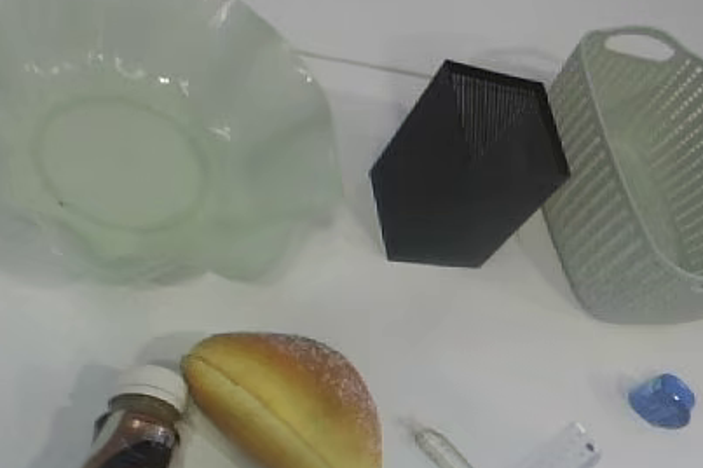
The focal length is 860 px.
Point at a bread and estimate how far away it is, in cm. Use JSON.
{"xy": [285, 397], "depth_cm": 40.7}
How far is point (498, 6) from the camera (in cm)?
72.0
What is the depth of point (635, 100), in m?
0.70
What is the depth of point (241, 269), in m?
0.45
